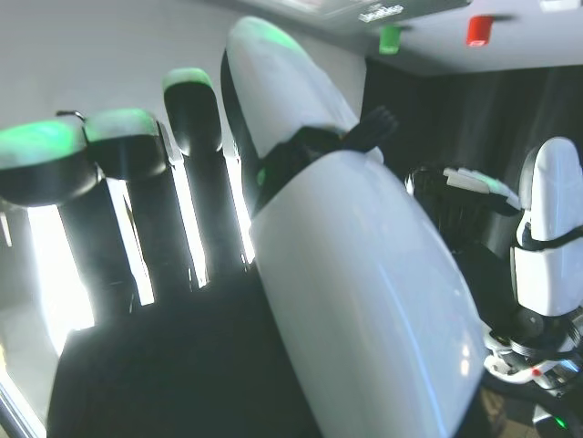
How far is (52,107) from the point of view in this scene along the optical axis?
1.056 ft

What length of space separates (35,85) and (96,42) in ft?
0.270

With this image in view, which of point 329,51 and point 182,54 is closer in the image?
point 182,54

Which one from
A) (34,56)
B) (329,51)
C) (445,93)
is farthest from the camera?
(445,93)

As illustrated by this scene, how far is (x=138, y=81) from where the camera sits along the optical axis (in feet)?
1.178

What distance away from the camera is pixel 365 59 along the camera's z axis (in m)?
0.581

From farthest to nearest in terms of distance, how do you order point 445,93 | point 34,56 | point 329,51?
point 445,93, point 329,51, point 34,56

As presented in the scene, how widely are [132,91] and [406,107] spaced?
2.071 ft

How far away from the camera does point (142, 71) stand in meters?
0.357

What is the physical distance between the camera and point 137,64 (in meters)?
0.351

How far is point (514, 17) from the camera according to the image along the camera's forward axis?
357 mm

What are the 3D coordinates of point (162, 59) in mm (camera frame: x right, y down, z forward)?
(-169, -227, 365)

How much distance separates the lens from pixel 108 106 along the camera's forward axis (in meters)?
0.353

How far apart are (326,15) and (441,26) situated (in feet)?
0.702

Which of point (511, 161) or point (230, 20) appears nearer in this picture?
point (230, 20)

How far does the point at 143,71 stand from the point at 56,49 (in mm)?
92

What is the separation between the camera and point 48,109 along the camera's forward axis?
1.052 ft

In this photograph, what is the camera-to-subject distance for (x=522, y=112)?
613mm

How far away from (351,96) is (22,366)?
36.10 inches

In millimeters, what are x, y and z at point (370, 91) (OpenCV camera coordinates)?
(167, -310, 622)

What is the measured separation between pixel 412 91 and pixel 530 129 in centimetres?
27.9

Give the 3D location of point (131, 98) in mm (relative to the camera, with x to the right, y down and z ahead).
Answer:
(-208, -176, 363)

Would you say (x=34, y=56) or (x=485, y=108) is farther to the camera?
(x=485, y=108)
